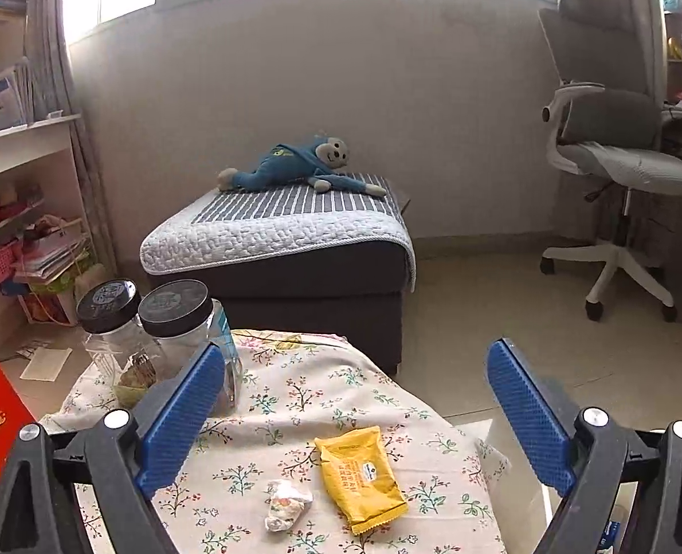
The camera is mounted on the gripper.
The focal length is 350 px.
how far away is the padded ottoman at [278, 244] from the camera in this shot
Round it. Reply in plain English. The depth of the padded ottoman at [278, 244] is 64 cm.
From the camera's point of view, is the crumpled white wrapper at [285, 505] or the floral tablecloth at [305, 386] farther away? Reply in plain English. Of the floral tablecloth at [305, 386] and the crumpled white wrapper at [285, 505], the more remote from the camera is the floral tablecloth.
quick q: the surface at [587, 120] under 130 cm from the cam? yes
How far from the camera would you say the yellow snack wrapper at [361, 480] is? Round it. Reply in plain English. From the lens, the yellow snack wrapper at [361, 480] is about 32 cm away.
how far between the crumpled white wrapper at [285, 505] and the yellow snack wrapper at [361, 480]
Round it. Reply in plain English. The crumpled white wrapper at [285, 505] and the yellow snack wrapper at [361, 480] sit about 8 cm from each other.
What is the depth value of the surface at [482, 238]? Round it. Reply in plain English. Seen from the camera, the surface at [482, 238] lies at a depth of 131 cm.
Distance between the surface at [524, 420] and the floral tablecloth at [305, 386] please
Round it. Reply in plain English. Measured in 3D, the distance from the surface at [524, 420] to the floral tablecloth at [305, 386] is 40 cm.
